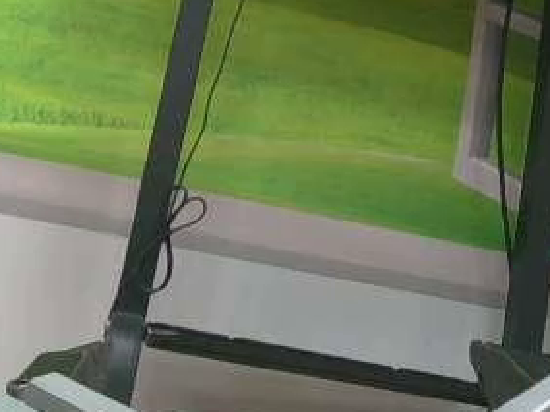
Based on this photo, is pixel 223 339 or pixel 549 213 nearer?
pixel 223 339

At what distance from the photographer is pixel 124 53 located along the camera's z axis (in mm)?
1101

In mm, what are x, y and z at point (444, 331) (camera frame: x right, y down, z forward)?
(248, 184, 1126)

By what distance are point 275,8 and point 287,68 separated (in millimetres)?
95

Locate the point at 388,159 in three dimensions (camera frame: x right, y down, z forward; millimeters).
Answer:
(168, -70, 1141)

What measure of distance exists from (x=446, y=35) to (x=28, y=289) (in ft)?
2.390

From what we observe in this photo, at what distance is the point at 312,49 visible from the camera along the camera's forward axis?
114.3 centimetres

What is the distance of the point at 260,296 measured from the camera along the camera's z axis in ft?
3.585

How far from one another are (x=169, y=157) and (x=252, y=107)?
213 mm

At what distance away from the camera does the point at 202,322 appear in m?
1.076

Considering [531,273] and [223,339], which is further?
[531,273]

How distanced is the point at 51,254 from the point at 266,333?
1.057 ft

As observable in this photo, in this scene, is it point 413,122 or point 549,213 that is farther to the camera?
point 413,122

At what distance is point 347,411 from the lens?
1.082m

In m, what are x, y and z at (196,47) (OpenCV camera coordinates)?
(-0.102, -0.205, 0.972)

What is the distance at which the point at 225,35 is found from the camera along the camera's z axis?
1123 millimetres

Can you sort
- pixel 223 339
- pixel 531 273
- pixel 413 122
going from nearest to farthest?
1. pixel 223 339
2. pixel 531 273
3. pixel 413 122

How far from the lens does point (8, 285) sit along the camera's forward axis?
1.043 meters

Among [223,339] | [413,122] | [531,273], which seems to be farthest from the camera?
[413,122]

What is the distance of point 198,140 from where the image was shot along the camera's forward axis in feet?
3.608

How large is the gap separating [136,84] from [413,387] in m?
0.582

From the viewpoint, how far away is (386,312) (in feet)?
3.662

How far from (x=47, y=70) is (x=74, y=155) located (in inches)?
5.17
